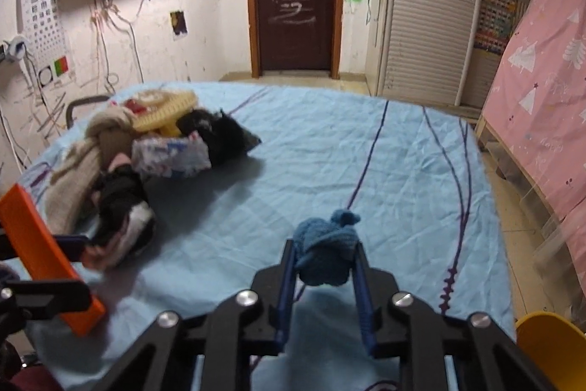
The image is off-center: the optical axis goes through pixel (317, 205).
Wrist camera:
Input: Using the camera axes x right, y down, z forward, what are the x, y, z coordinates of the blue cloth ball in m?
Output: (0.002, 0.026, 0.103)
